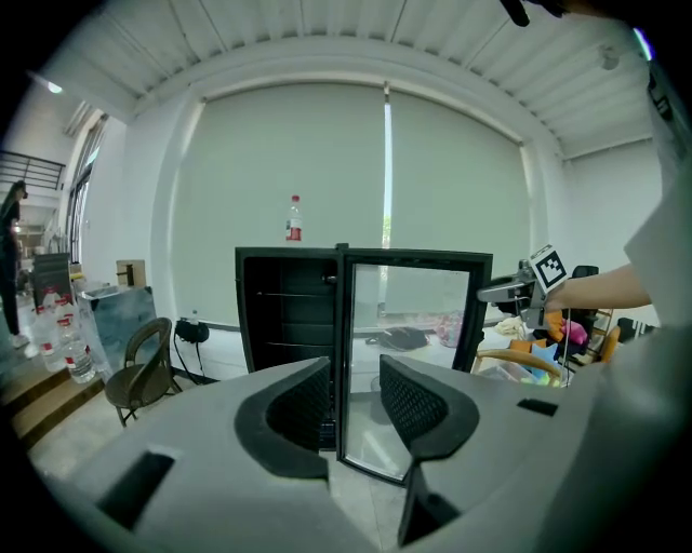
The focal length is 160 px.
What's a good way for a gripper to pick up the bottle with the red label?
Close the jaws gently around the middle of its body and lift it straight up, without squeezing hard enough to crush it.
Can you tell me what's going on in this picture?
A fisheye view over a gripper's dark jaws shows a small black fridge with its glass door open in a bright room with pale blinds, while an arm at the right holds a device with a black-and-white marker near the door.
In this image, is the bottle @ [294, 217] over 100 cm away from the camera?
no
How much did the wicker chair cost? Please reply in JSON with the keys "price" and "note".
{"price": null, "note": "The photo doesn't show what the chair cost, so I can't tell."}
